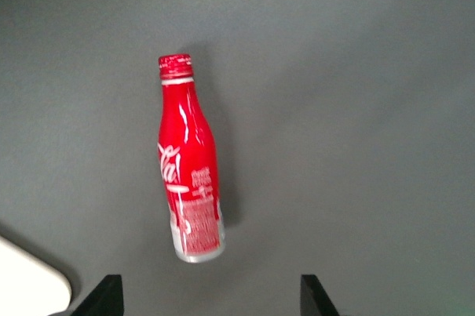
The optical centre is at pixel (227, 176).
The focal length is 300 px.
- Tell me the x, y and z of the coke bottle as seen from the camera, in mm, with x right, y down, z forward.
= [-31, 9, 251]
